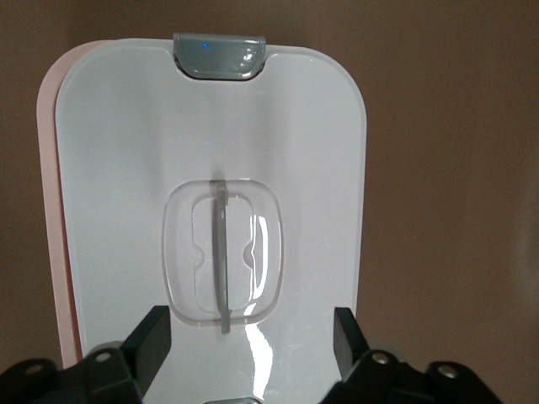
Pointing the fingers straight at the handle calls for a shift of 2.8cm left and 1.3cm up.
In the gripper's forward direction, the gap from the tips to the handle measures 9.7cm.
